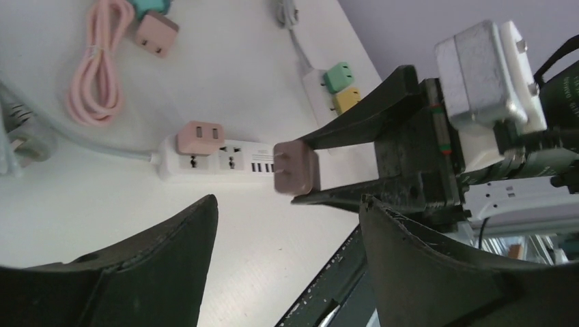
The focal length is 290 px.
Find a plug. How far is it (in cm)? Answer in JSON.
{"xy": [158, 30], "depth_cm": 36.5}
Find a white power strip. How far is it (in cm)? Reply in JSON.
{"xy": [239, 163], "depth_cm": 37.8}
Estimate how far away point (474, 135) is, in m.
0.13
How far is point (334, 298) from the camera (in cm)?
44.4
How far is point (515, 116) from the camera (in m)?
0.11
